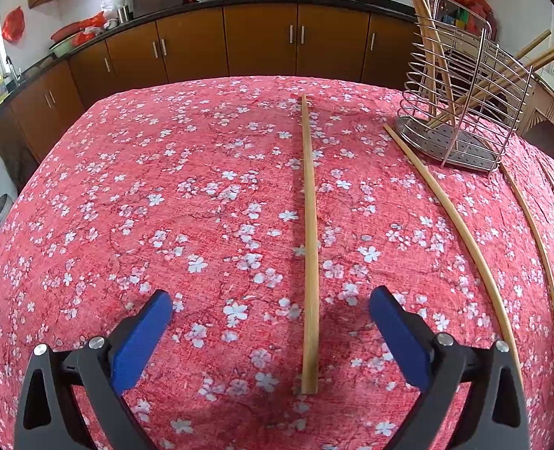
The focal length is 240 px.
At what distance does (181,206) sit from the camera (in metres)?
0.14

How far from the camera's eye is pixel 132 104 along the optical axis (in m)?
0.24

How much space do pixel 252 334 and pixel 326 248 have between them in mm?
60

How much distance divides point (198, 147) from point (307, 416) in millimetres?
194

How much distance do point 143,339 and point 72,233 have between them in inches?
4.82

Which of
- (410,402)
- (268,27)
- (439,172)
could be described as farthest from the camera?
(268,27)

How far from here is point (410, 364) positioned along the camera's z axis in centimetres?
6.1

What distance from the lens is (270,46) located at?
967 mm

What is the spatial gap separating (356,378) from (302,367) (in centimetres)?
2.6

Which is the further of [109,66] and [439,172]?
[109,66]

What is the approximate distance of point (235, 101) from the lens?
0.743ft

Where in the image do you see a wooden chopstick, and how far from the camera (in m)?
[310, 219], 0.135 m

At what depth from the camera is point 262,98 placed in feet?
0.76

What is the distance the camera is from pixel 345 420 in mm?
76

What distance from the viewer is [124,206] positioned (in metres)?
0.14

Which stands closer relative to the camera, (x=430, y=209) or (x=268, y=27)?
(x=430, y=209)

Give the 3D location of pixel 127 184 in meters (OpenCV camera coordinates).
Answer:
(-0.116, -0.032, 0.157)

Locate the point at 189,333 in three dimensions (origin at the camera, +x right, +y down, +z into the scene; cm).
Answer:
(-4.1, 5.2, 10.0)

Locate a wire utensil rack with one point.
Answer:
(469, 115)
